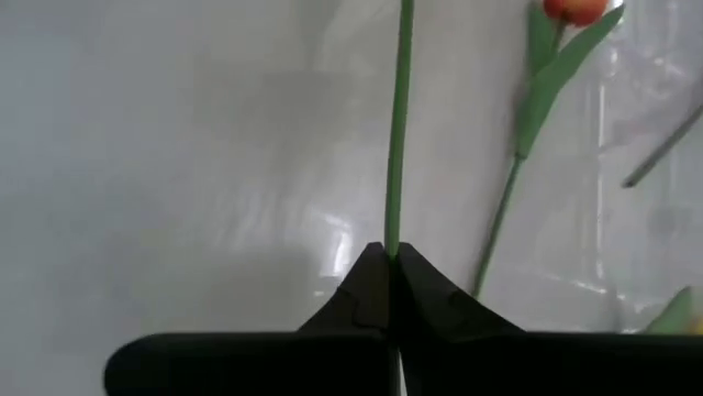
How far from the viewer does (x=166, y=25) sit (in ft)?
0.499

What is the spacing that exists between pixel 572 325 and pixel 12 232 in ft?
0.855

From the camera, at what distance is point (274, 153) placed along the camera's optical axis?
0.520 ft

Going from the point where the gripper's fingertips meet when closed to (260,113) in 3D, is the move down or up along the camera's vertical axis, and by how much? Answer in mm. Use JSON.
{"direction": "up", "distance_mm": 58}

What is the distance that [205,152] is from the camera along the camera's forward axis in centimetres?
14.8

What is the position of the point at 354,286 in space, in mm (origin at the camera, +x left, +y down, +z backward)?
(0, 18, -75)

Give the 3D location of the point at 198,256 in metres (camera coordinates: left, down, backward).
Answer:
(0.063, 0.022, -0.140)

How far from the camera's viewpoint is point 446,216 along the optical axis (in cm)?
18.4

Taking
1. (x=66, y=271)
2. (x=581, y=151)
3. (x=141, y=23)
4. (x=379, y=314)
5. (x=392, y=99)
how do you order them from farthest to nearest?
(x=581, y=151) > (x=392, y=99) > (x=141, y=23) > (x=66, y=271) > (x=379, y=314)

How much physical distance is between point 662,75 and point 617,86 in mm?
58

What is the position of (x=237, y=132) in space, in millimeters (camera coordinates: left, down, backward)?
(52, -30, -155)

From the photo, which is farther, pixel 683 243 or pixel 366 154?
pixel 683 243

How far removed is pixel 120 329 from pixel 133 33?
118 millimetres

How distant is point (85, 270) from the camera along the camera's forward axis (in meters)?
0.126

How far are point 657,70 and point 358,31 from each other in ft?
0.822

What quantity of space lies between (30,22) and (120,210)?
0.080 meters

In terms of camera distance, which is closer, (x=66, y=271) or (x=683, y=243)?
(x=66, y=271)

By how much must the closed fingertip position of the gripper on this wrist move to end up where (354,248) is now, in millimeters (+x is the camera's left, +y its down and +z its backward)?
(12, 3, -54)

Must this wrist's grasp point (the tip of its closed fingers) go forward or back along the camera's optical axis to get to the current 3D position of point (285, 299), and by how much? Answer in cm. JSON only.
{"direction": "forward", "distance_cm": 3.9}

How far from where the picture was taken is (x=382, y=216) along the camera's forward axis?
172 millimetres

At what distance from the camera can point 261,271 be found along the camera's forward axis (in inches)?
5.80

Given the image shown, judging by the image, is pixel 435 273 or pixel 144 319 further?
pixel 144 319

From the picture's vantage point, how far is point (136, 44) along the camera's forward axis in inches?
5.76

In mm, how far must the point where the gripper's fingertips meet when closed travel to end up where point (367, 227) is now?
59

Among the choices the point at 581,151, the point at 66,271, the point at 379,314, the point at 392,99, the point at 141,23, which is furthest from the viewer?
the point at 581,151

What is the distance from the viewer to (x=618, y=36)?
26.6cm

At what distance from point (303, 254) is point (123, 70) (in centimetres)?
10.5
